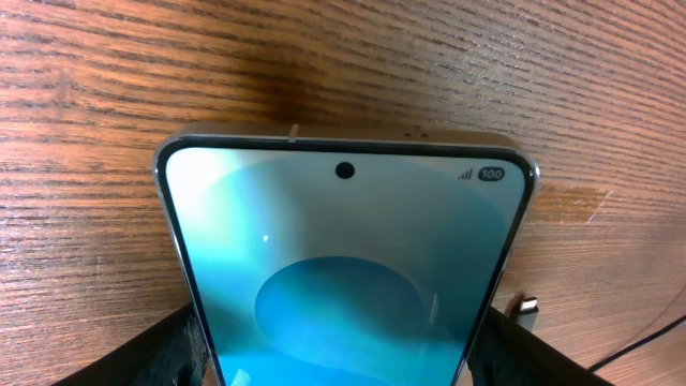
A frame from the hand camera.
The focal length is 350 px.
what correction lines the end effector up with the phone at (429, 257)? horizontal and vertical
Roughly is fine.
18 mm to the right / 30 mm up
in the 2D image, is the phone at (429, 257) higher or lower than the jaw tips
higher
